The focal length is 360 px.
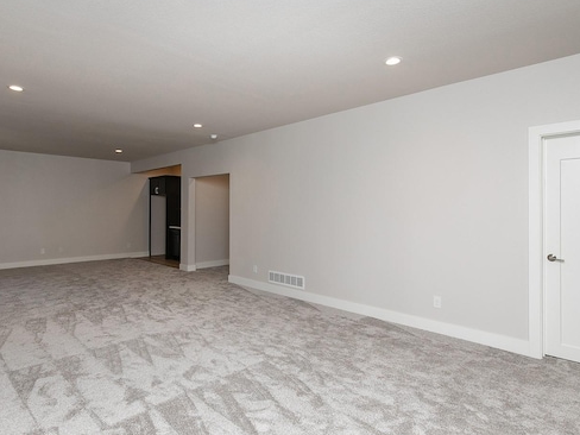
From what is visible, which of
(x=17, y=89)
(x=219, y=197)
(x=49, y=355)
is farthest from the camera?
(x=219, y=197)

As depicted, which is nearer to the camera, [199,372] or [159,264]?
[199,372]

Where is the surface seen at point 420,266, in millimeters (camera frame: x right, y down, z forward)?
(1441, 555, 4199)

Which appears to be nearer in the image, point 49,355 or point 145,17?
point 145,17

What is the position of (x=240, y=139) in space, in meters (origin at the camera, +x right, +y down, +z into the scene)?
(-0.89, -1.37, 6.40)

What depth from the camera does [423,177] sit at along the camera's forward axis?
13.7 feet

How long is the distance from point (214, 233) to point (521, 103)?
20.6 feet

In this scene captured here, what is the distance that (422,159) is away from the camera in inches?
165

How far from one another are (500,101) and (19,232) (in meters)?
9.18

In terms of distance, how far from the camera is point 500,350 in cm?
359

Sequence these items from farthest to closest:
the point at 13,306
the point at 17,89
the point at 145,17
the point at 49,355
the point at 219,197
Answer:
the point at 219,197 → the point at 13,306 → the point at 17,89 → the point at 49,355 → the point at 145,17

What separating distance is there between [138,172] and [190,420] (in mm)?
8477

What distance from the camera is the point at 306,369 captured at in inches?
117

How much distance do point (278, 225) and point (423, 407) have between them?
12.0ft

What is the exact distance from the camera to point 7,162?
7531 mm

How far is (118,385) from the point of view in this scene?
2556 mm

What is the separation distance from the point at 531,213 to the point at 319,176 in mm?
2517

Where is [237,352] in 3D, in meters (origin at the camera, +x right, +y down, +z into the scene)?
(-0.49, 1.23, 3.27)

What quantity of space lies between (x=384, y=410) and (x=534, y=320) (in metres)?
1.96

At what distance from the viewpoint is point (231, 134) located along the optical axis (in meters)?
6.21

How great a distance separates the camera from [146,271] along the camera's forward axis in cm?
754

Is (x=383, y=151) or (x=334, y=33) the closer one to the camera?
(x=334, y=33)

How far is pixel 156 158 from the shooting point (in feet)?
28.2
